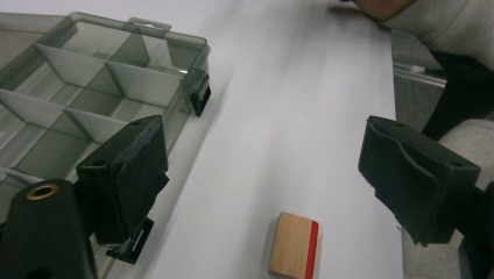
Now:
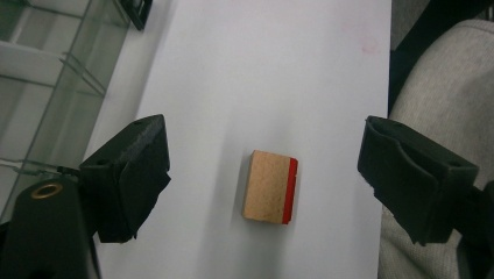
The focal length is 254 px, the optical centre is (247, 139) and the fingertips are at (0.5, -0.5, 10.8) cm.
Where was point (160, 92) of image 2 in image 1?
[208, 161]
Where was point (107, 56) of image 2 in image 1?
[173, 132]
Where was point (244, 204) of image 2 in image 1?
[270, 259]
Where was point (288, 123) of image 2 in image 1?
[310, 187]
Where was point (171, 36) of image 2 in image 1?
[220, 121]
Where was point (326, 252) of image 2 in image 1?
out of view
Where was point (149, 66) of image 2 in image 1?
[201, 142]
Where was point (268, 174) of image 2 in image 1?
[293, 232]
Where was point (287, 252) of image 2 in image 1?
out of view
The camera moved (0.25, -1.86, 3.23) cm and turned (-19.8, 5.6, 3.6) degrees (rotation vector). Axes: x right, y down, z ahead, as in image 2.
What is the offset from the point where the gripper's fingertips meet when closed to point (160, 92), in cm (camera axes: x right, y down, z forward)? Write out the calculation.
Same point in image 1: (208, 161)
Lens distortion: small
With the camera's turn undone = (208, 161) rotated by (19.8, -5.6, -3.6) degrees = (179, 75)
Shift in x = 179 - 160 = 19 px
Pixels from centre = 179 - 247 = -68 px
Depth = (focal length × move right - pixels from centre × move ahead) / shift = (254 × 0.25 - (-68) × 3.23) / 19 = (63.5 - (-219.64)) / 19 = 283.14 / 19 = 14.9 cm
Right of the camera = (x - centre x) × depth / focal length = (160 - 247) × 14.9 / 254 = -5.1 cm
Down from the camera = (y - centre y) × depth / focal length = (92 - 139) × 14.9 / 254 = -2.8 cm
From the fingertips = (right, down, depth) - fingertips = (-5.1, -2.8, 14.9) - (0.5, -0.5, 10.8) = (-5.6, -2.3, 4.1) cm
If I closed now, would that point be between the fingertips? no
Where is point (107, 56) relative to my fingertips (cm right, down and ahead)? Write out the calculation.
Same point in image 1: (173, 132)
Lens distortion: small
With the camera's turn undone = (173, 132) rotated by (19.8, -5.6, -3.6) degrees = (135, 44)
Shift in x = 135 - 107 = 28 px
Pixels from centre = 135 - 247 = -112 px
Depth = (focal length × move right - pixels from centre × move ahead) / shift = (254 × 0.25 - (-112) × 3.23) / 28 = (63.5 - (-361.76)) / 28 = 425.26 / 28 = 15.2 cm
Right of the camera = (x - centre x) × depth / focal length = (107 - 247) × 15.2 / 254 = -8.4 cm
Down from the camera = (y - centre y) × depth / focal length = (56 - 139) × 15.2 / 254 = -5.0 cm
From the fingertips = (right, down, depth) - fingertips = (-8.4, -5.0, 15.2) - (0.5, -0.5, 10.8) = (-8.9, -4.5, 4.4) cm
If I closed now, would that point be between the fingertips? no
